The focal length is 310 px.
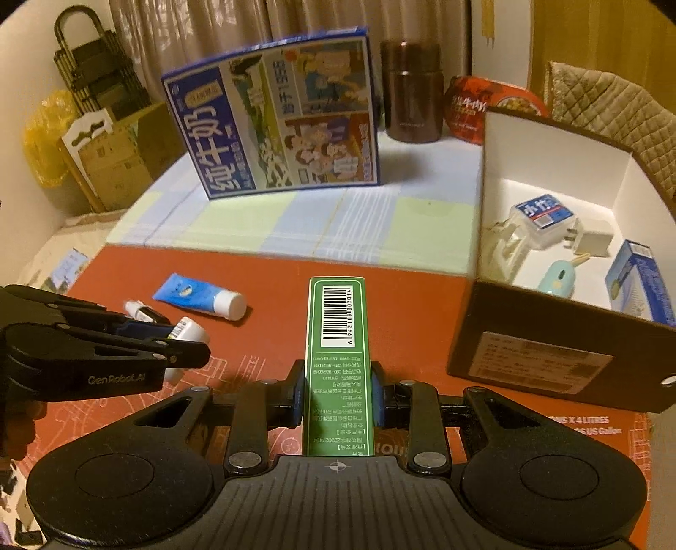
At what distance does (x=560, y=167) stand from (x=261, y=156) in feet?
1.433

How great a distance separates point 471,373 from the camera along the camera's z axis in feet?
0.756

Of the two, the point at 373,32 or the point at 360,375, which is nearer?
the point at 360,375

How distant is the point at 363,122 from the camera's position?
359 millimetres

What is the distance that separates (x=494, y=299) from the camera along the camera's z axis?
0.162 metres

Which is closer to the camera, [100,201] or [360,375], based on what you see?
[360,375]

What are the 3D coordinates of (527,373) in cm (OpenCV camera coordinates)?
(14.2, 6.0, 19.9)

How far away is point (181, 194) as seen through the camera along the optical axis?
511mm

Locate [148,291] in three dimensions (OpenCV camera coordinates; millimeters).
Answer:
(-245, -1, 362)

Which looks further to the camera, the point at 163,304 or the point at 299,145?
the point at 299,145

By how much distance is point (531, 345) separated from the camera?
176mm

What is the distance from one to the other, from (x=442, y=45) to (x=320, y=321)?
4.895 feet

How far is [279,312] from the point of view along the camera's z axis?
0.315m

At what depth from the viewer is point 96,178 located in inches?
40.64

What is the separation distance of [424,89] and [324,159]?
0.770 ft

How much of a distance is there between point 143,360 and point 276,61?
0.350 m

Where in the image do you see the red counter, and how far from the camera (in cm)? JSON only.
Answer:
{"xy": [402, 296], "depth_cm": 30.7}

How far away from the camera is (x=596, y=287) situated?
270 millimetres
